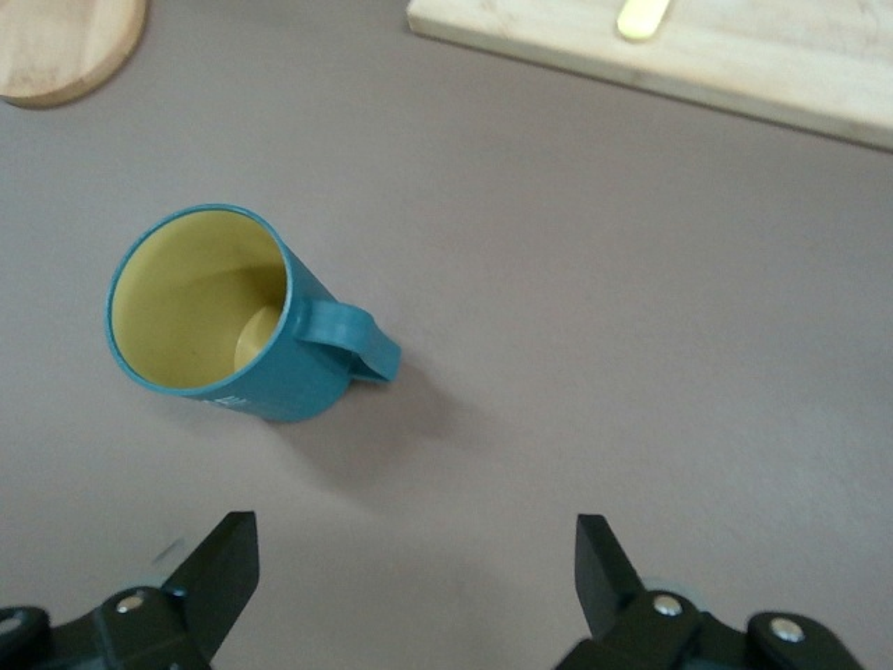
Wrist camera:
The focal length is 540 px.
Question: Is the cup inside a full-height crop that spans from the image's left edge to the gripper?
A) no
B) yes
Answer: B

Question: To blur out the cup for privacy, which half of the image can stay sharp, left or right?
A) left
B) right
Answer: B

